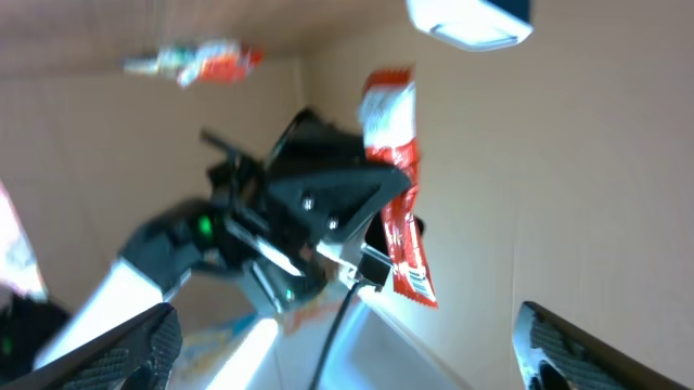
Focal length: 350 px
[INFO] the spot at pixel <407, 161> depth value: 0.171 metres
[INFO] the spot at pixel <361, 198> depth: 0.193 metres
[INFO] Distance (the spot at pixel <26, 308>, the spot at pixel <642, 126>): 0.681 metres
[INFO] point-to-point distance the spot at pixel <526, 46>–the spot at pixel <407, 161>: 0.382 metres
